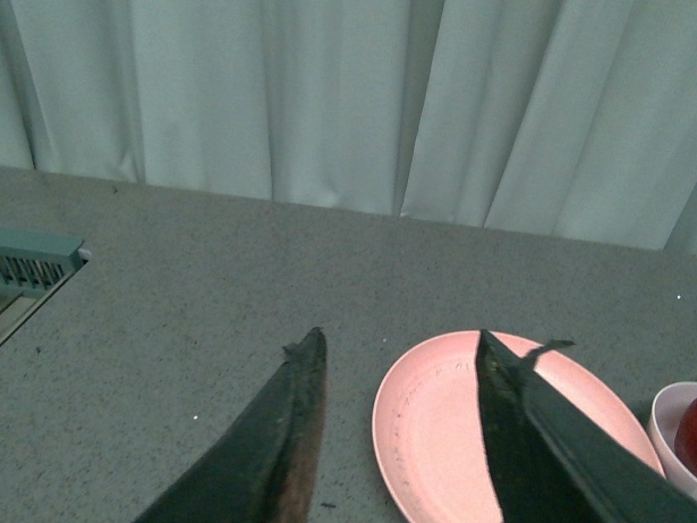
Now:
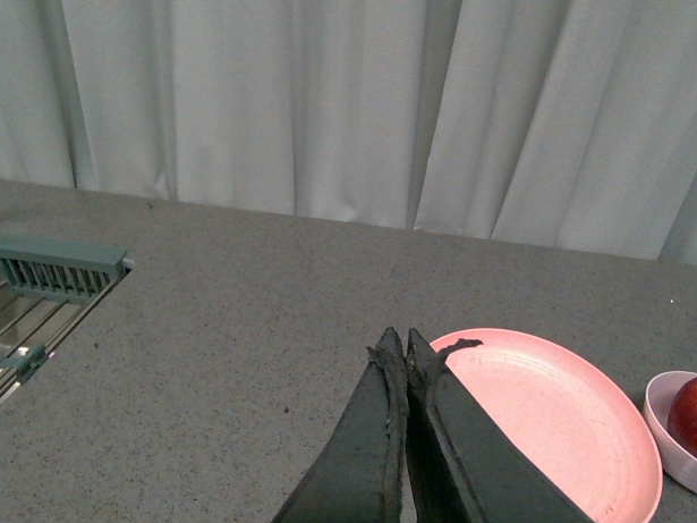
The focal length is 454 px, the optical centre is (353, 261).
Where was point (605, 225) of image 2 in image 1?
[608, 212]
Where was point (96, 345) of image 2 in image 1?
[39, 349]
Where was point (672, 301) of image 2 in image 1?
[679, 296]
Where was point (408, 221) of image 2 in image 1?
[395, 207]
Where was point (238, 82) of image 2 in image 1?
[205, 52]
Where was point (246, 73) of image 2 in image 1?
[213, 42]
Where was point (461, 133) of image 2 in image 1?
[452, 110]
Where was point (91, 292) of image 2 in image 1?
[46, 284]
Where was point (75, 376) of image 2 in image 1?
[10, 386]
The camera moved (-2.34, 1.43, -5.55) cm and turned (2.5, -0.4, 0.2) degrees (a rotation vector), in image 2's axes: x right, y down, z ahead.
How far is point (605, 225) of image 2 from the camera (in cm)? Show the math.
Same point in image 1: (608, 212)
Lens distortion: small
With the camera's turn undone = (608, 212) rotated by (-2.5, 0.4, -0.2) degrees = (611, 231)
Shift in x = 611 − 605 = 6 px, too small to triangulate
Depth by eye ≈ 69.9 cm
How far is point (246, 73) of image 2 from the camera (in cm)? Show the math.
Same point in image 1: (213, 42)
Lens distortion: small
With the camera's turn undone = (213, 42) rotated by (-2.5, 0.4, -0.2) degrees = (218, 67)
Shift in x = 218 − 246 = -28 px
Pixels from centre = 218 − 353 = -135 px
Depth = (focal length × move right − pixels from centre × move ahead) ÷ shift = (454 × (-2.34) − (-135) × (-5.55)) ÷ (-28) = (-1062.36 − 749.25) ÷ (-28) = -1811.61 ÷ (-28) = 64.7 cm
